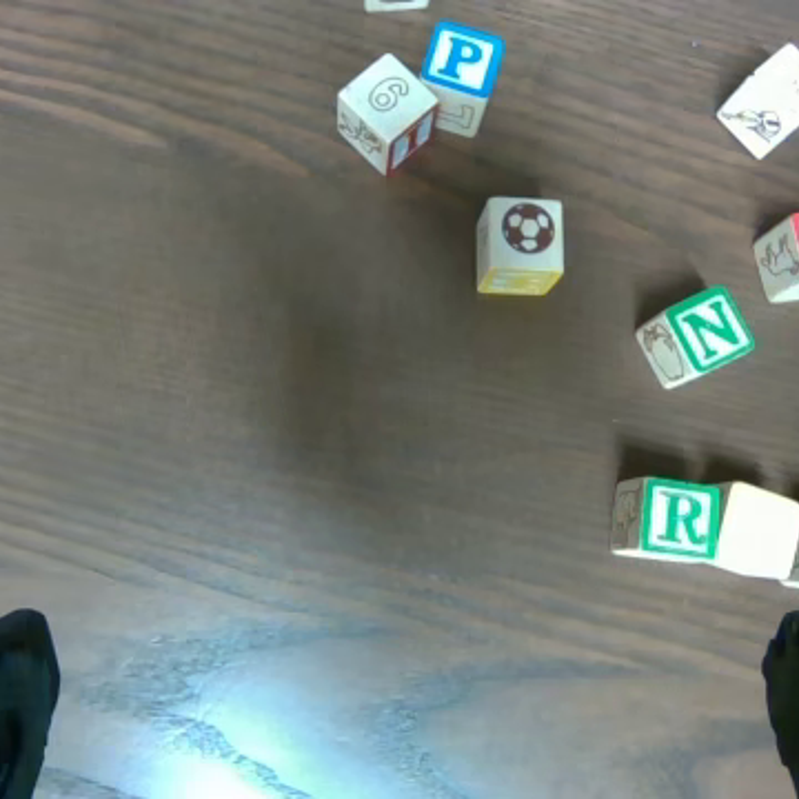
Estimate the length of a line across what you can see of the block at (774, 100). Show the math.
True span ≈ 3.0 cm
Edges: (752, 76), (798, 127)
Apparent span = √((798 − 752)² + (127 − 76)²) = 69 px
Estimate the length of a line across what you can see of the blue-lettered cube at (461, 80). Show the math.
True span ≈ 2.8 cm
Edges: (424, 69), (490, 89)
Apparent span = √((490 − 424)² + (89 − 69)²) = 69 px
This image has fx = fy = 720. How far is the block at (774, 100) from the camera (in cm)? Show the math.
Depth = focal length × true span / apparent span = 720 × 3.0 / 69 = 31.3 cm
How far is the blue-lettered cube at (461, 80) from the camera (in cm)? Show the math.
Depth = focal length × true span / apparent span = 720 × 2.8 / 69 = 29.2 cm
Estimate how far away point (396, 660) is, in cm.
27.9
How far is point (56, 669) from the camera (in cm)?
10.0
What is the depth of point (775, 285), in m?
0.313
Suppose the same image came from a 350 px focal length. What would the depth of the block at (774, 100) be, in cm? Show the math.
Depth = focal length × true span / apparent span = 350 × 3.0 / 69 = 15.2 cm
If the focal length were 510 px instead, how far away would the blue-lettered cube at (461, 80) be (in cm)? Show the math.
Depth = focal length × true span / apparent span = 510 × 2.8 / 69 = 20.7 cm
